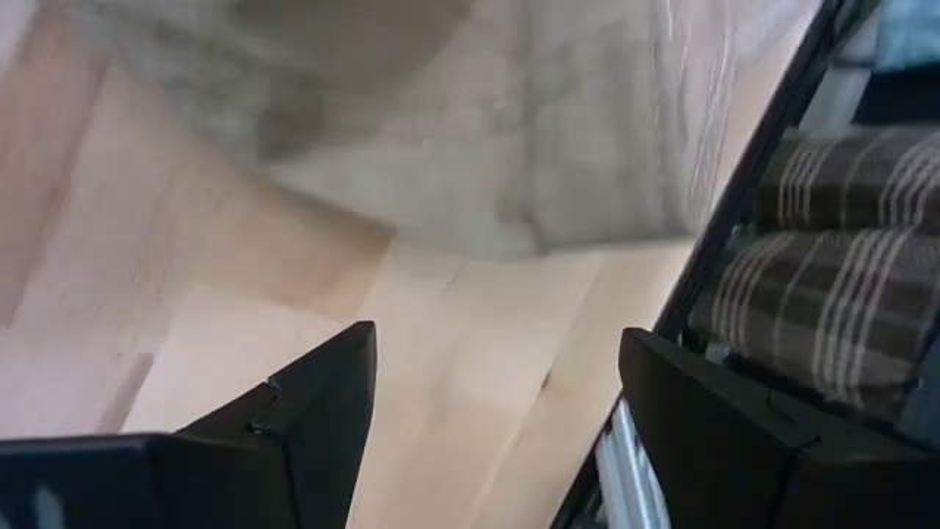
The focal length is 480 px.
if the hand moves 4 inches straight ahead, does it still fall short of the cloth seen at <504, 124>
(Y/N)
N

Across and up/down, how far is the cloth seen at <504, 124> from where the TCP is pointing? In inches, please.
left by 0.0 inches; up by 1.9 inches

